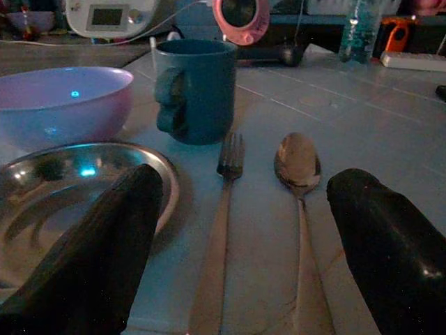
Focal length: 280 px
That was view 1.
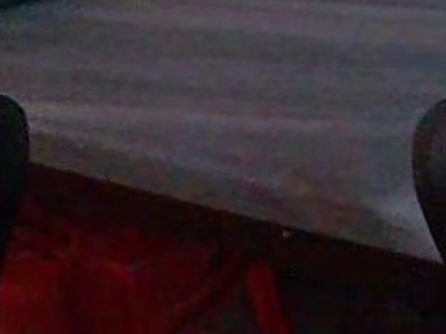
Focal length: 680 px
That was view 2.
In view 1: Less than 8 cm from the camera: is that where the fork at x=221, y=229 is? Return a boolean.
false
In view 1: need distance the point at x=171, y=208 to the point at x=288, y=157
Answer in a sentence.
From the point at x=171, y=208 to the point at x=288, y=157 it is 10.3 cm.
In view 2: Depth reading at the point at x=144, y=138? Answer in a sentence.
The camera's distance to the point at x=144, y=138 comes out to 16.1 cm.
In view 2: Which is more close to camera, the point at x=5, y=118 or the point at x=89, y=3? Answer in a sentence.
Looking at the point at x=5, y=118 and the point at x=89, y=3, what sits nearer the lens is the point at x=5, y=118.
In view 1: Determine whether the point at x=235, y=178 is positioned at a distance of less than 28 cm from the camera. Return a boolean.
true
